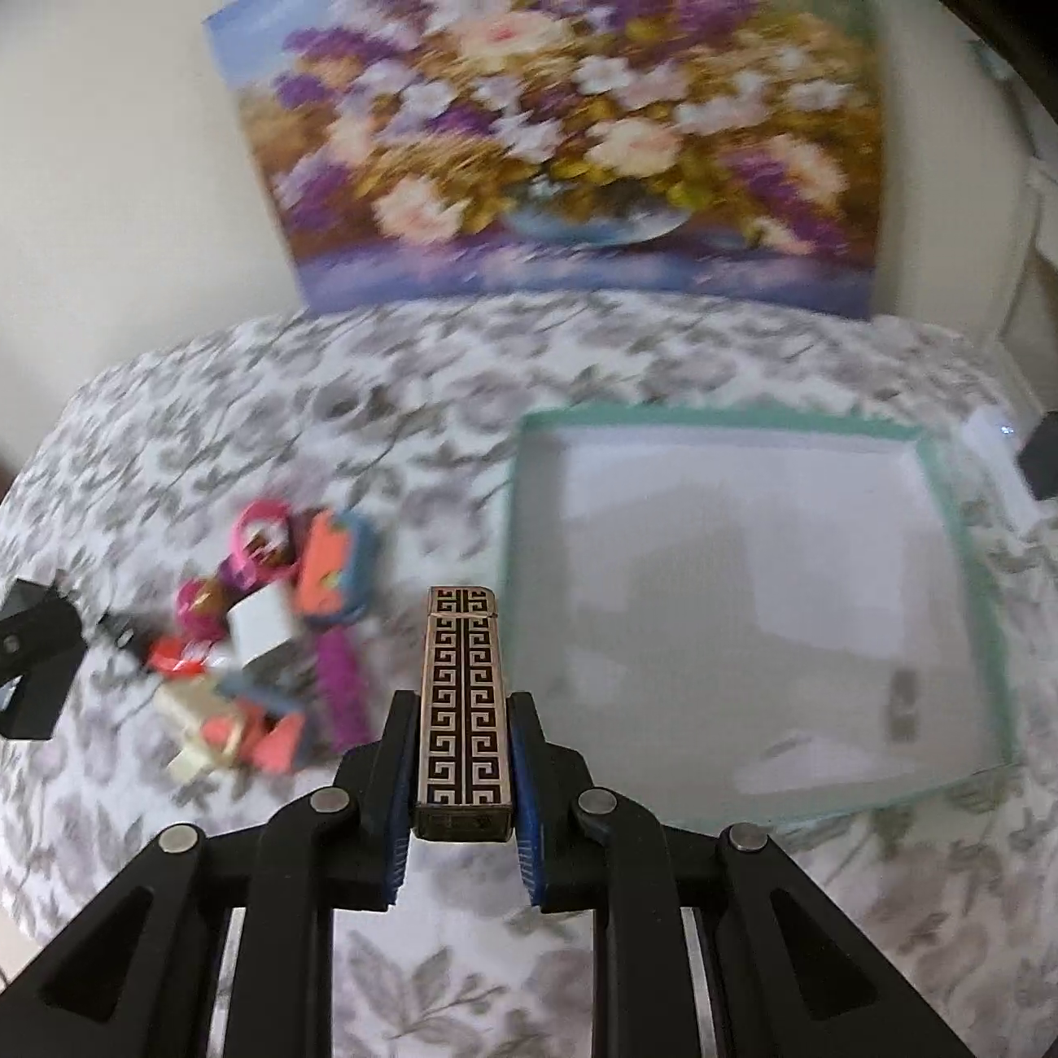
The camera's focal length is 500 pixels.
What width must the gripper clear to close on the patterned lighter? Looks like 0.018 metres.
